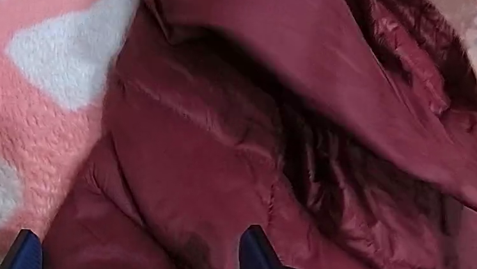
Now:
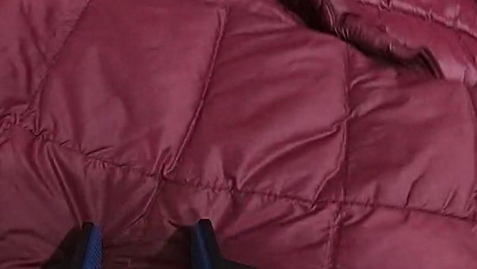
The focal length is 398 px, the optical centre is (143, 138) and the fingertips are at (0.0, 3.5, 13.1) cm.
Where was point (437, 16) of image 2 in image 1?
[418, 71]
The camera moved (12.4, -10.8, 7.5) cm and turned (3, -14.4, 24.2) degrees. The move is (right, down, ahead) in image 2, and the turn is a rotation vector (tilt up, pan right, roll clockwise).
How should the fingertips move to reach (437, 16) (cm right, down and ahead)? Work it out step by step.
Same point in image 1: (418, 71)
Lens distortion: too large to triangulate
Depth by eye ≈ 20.3 cm
Right of the camera ≈ 19.6 cm
Down from the camera ≈ -8.1 cm
From the fingertips = (right, down, depth) - fingertips = (19.6, -8.1, 20.3) - (0.0, 3.5, 13.1) = (19.6, -11.6, 7.2) cm
Is that point where the fingertips would close? no
